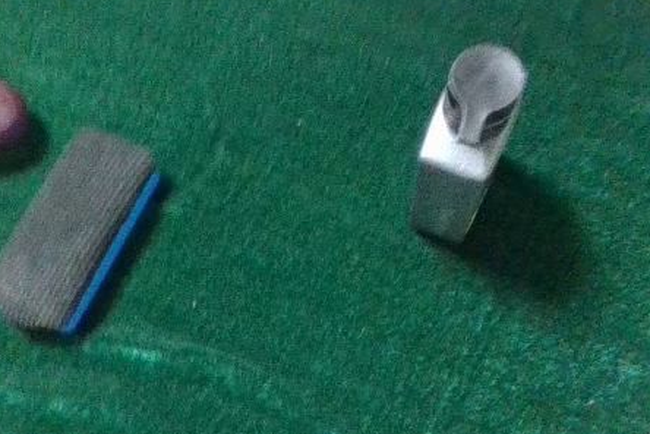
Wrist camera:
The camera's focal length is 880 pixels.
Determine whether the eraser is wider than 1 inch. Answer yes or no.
Yes
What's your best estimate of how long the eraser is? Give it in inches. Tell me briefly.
The object referred to as the eraser is roughly 4.8 inches long.
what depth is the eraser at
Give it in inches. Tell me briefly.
The distance between the lens and the eraser is 19.6 inches.
